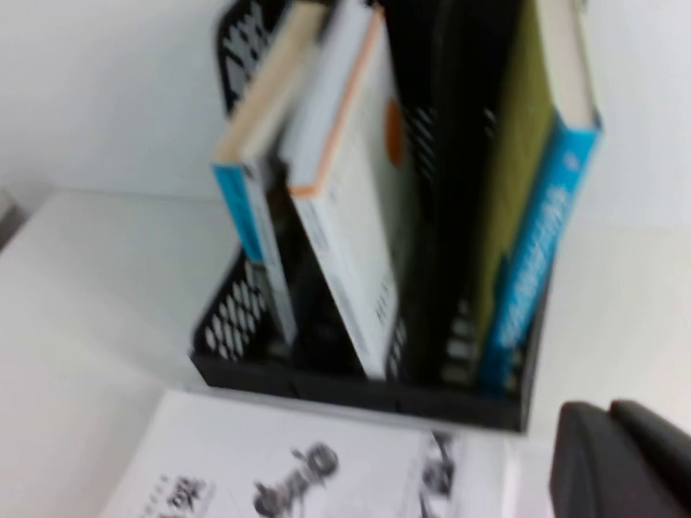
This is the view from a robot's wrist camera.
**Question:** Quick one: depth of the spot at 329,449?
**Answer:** approximately 0.453m

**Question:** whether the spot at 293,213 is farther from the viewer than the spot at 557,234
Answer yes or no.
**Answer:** yes

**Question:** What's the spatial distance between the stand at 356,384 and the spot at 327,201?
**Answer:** approximately 0.161m

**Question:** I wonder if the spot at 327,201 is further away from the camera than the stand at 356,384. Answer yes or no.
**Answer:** no

